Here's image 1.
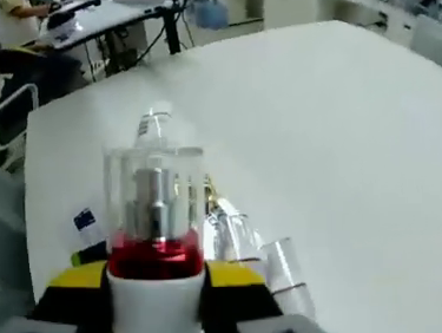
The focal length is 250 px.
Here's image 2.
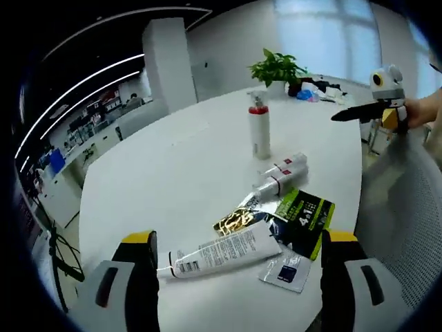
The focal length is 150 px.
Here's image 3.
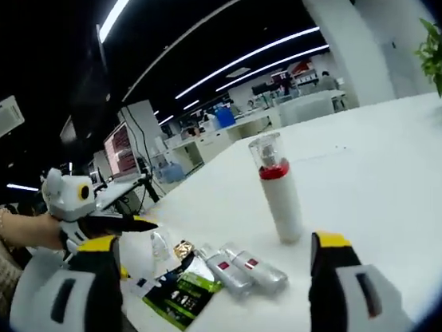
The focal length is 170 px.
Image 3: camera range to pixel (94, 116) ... 51.1 centimetres.
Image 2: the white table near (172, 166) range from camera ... 39.6 centimetres.
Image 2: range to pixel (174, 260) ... 16.0 centimetres.
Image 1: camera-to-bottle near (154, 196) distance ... 8.4 centimetres.
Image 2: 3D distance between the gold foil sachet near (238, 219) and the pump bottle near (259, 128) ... 19.5 centimetres.
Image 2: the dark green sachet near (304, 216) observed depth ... 21.6 centimetres.
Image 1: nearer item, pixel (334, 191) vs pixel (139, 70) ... Pixel (334, 191).
